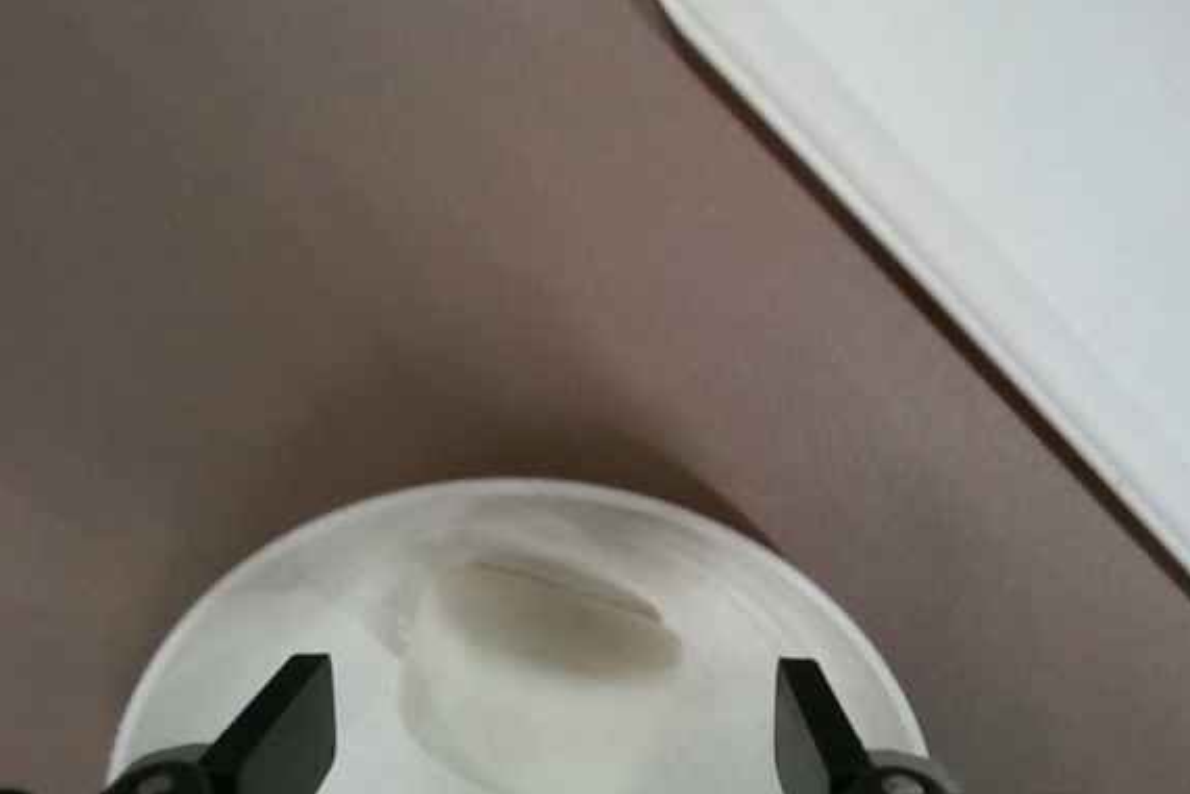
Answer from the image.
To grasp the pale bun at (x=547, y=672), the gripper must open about 3 inches.
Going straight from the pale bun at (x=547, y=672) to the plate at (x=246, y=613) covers 3 inches.
